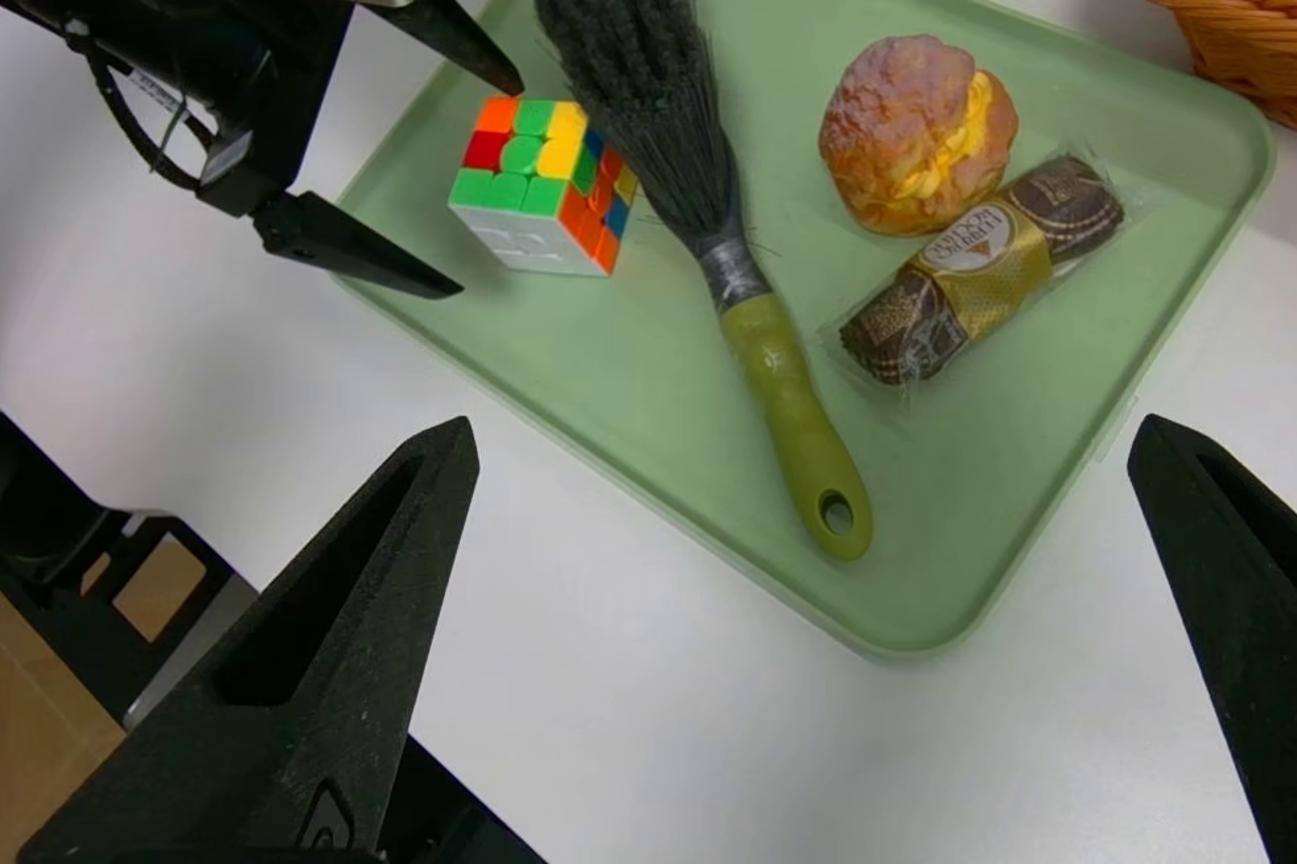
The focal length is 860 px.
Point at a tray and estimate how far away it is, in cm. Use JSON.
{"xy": [598, 352], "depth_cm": 39.3}
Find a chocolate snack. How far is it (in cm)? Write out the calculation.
Location: (963, 286)
Edges: (860, 365), (1100, 177)
Span in pixels = √((1100 − 860)² + (365 − 177)²) = 305 px
Real span ≈ 11.5 cm
Distance from the camera = focal length × real span ÷ span in pixels = 860 × 11.5 ÷ 305 = 32.4 cm
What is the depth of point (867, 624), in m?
0.332
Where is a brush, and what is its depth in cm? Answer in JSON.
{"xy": [634, 54], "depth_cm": 33.3}
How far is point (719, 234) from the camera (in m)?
0.358
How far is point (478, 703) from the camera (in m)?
0.366
